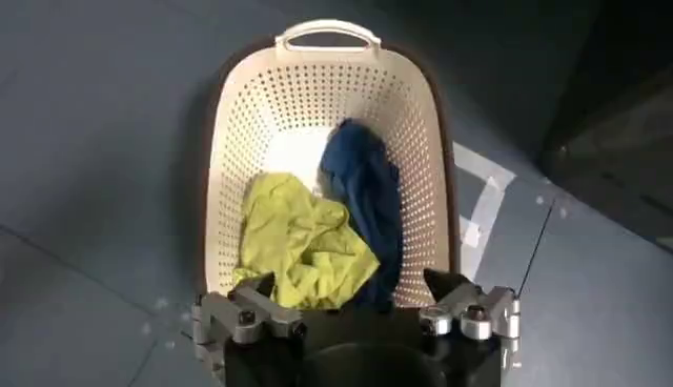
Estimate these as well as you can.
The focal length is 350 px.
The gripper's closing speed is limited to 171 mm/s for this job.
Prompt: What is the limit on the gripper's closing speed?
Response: 171 mm/s

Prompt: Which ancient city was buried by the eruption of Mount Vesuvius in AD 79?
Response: Pompeii was buried by the eruption of Mount Vesuvius in AD 79.

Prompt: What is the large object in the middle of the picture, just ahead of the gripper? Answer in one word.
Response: Basket

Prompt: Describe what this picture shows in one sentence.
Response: A black and silver robot gripper is over a cream basket with holes in its sides, which holds a yellow-green cloth and a dark blue cloth on a grey floor.

Prompt: I want the one farther from the camera, the laundry basket at (226,189) or the spot at pixel (18,332).
Response: Probably the spot at pixel (18,332).

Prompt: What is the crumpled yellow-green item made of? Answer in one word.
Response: Fabric

Prompt: What's the z-distance of the spot at pixel (195,184) from the camera?
Response: Estimated at 660 mm.

